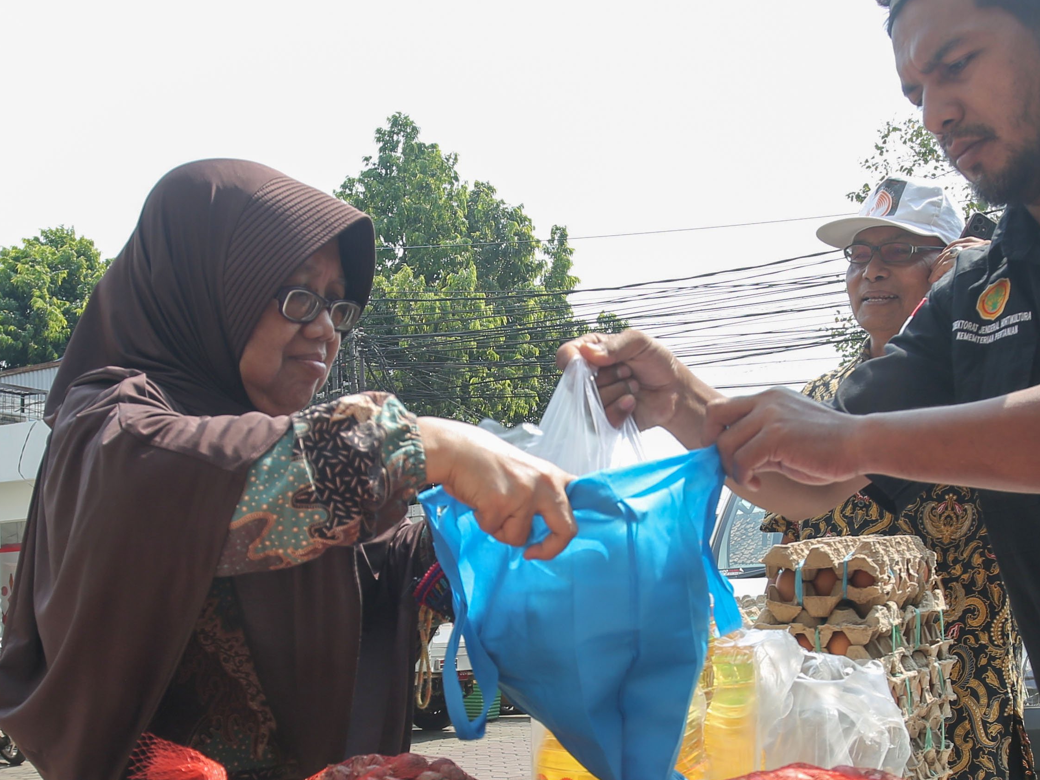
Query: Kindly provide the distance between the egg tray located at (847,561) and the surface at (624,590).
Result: Approximately 1.33 m
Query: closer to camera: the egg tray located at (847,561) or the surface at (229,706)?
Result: The surface at (229,706)
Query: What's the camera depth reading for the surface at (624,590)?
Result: Approximately 1.39 m
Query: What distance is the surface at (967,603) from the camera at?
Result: Approximately 3.00 m
